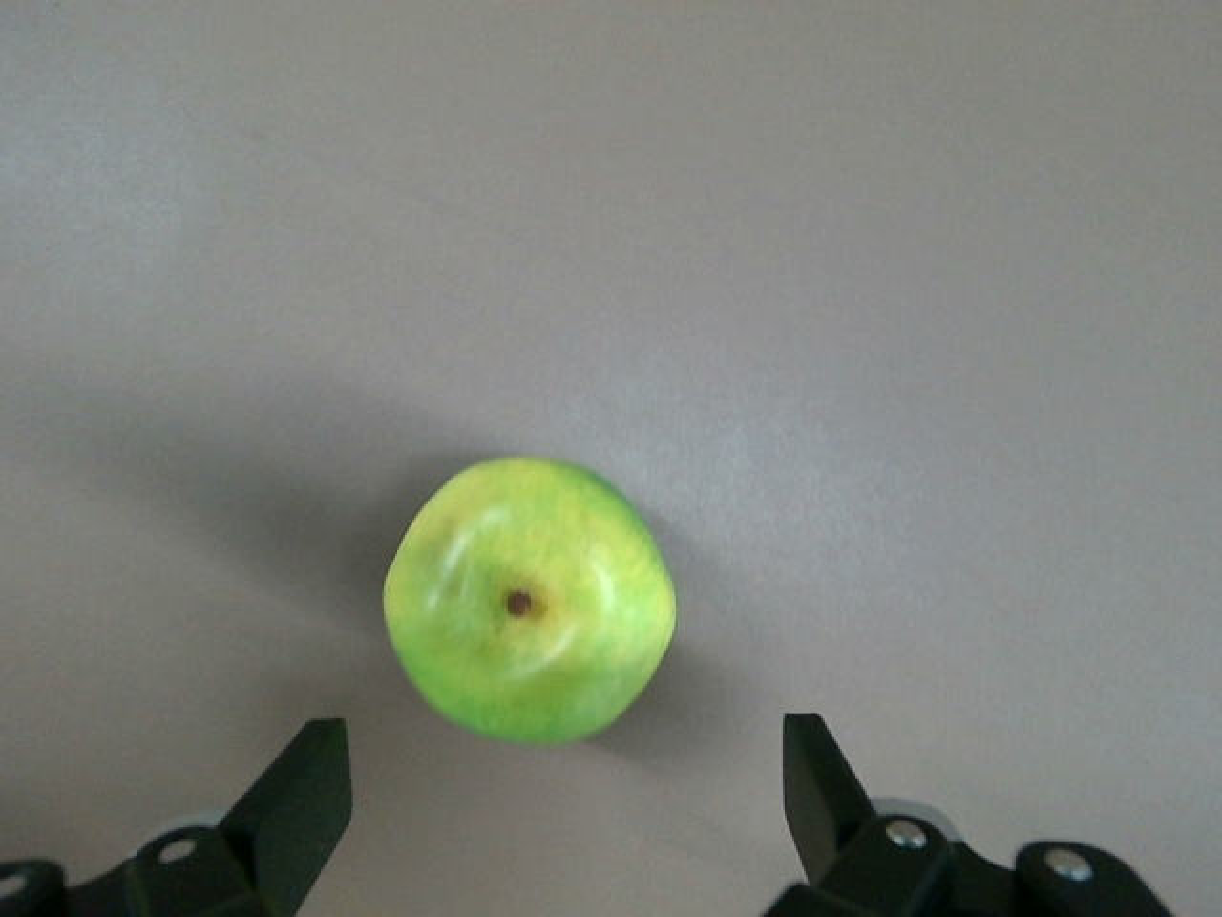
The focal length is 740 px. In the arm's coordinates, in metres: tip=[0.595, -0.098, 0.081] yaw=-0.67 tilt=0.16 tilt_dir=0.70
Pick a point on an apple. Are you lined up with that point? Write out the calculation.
Apple: pixel (527, 597)
Going straight down, the gripper lands at: (568, 713)
Error right in the image ≈ -0.010 m
Error up in the image ≈ 0.028 m
Image right, in the arm's axes = (cos(yaw), sin(yaw)) = (cos(-0.67), sin(-0.67)) = (0.784, -0.621)
Image up, in the arm's axes = (-sin(yaw), cos(yaw)) = (0.621, 0.784)
Move = error right * image right + error up * image up = -0.010 * (0.784, -0.621) + 0.028 * (0.621, 0.784) = (0.010, 0.028) m
Goal = tip + move = (0.595, -0.098) + (0.010, 0.028) = (0.605, -0.070) m
Distance to move = sqrt(0.010^2 + 0.028^2) = 0.030 m
Lined up (within 0.02 m)? 0.030 >= 0.02, so no
